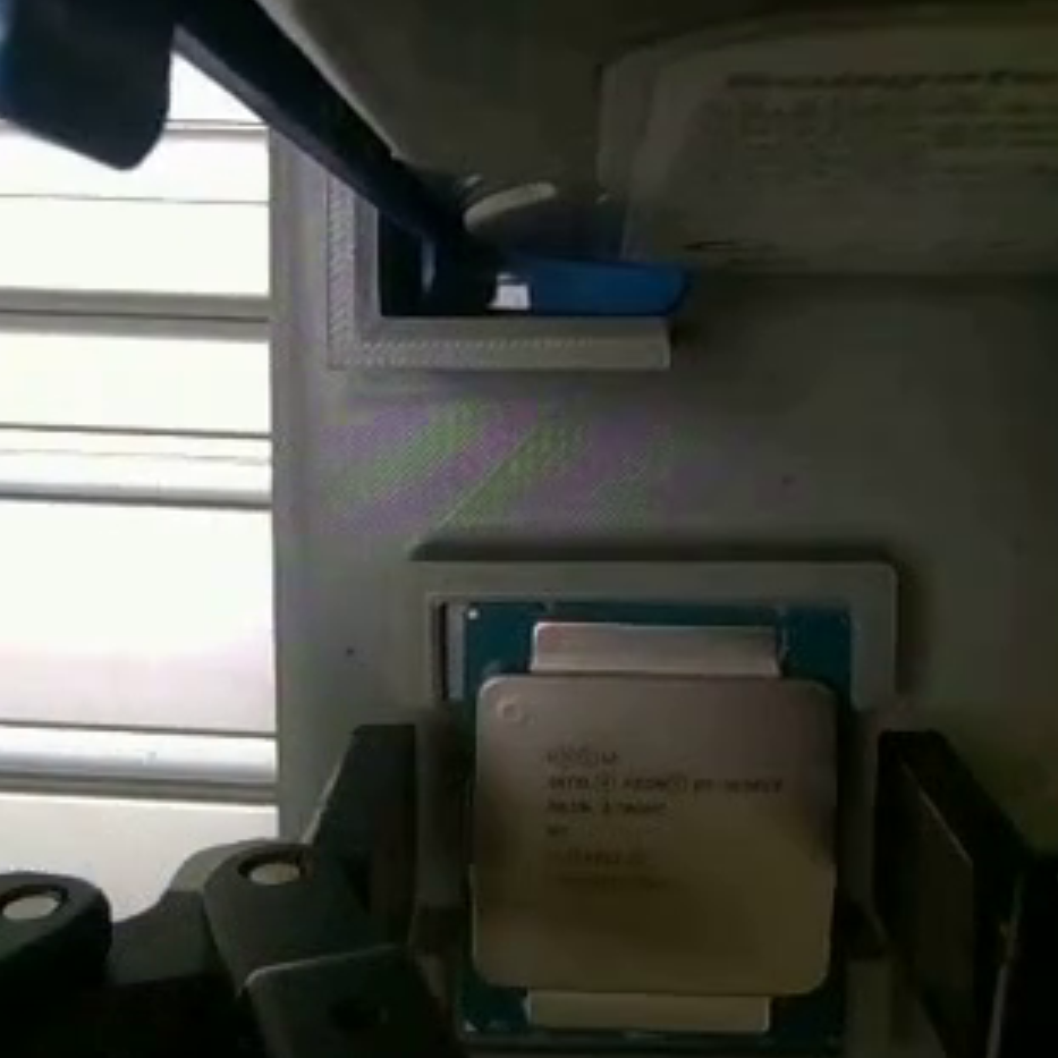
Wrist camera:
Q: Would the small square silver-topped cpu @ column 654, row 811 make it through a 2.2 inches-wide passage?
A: Yep
